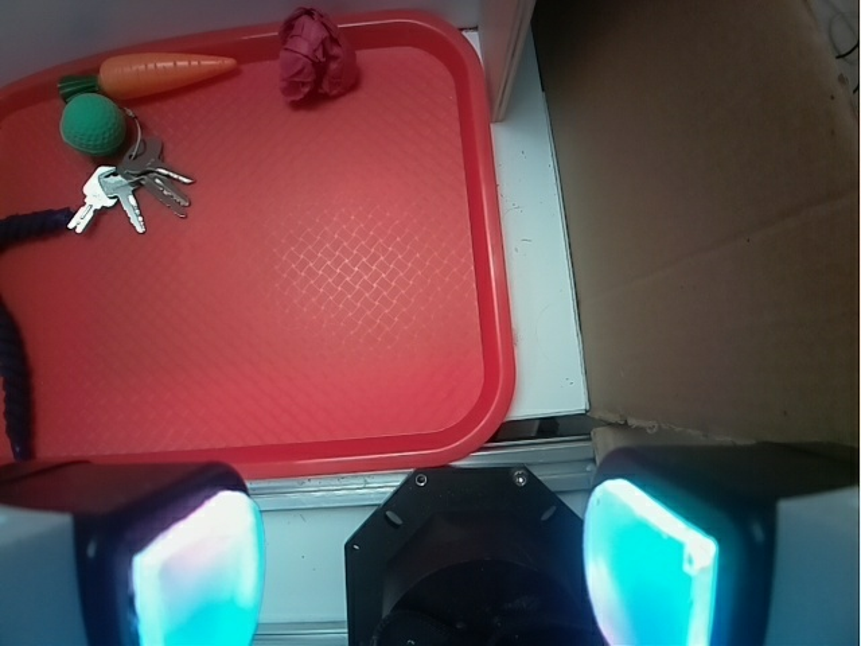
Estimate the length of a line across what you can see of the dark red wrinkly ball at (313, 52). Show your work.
Physical size ≈ 4.7 cm
Edge pixels: (279, 61), (350, 44)
Apparent size = √((350 - 279)² + (61 - 44)²) = 73 px
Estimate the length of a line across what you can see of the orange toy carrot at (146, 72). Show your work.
Physical size ≈ 2.8 cm
Edge pixels: (145, 52), (149, 94)
Apparent size = √((149 - 145)² + (94 - 52)²) = 42 px
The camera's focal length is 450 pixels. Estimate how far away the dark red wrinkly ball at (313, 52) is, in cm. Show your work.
Depth = focal length · physical size / apparent size = 450 · 4.7 / 73 = 29.0 cm
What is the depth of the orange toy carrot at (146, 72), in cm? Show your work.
Depth = focal length · physical size / apparent size = 450 · 2.8 / 42 = 30.0 cm
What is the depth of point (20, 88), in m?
0.30
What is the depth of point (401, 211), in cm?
29.5
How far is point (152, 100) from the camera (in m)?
0.30
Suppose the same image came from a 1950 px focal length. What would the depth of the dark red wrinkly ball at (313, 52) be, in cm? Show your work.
Depth = focal length · physical size / apparent size = 1950 · 4.7 / 73 = 125.5 cm
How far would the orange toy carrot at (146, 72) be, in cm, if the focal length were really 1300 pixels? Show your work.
Depth = focal length · physical size / apparent size = 1300 · 2.8 / 42 = 86.7 cm
